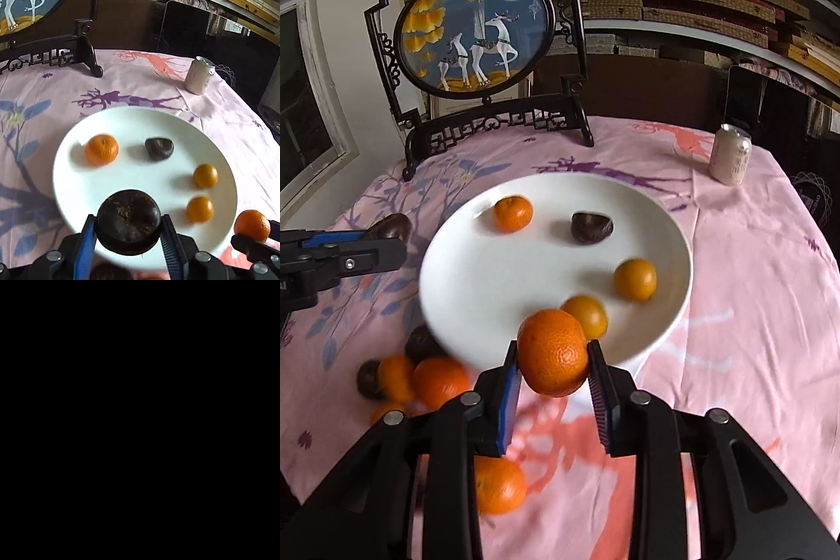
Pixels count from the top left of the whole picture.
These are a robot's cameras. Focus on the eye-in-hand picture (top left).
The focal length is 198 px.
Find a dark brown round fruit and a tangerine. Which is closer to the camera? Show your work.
Dark brown round fruit: pixel (128, 222), depth ≈ 11.1 cm
Tangerine: pixel (101, 149), depth ≈ 25.0 cm
Comparison: 11.1 < 25.0
Answer: dark brown round fruit
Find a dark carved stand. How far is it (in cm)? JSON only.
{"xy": [15, 61], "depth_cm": 34.8}
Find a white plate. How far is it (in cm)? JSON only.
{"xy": [153, 173], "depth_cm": 28.1}
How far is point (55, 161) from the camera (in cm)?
22.8
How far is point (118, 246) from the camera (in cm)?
10.5
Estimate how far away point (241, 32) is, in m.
0.88
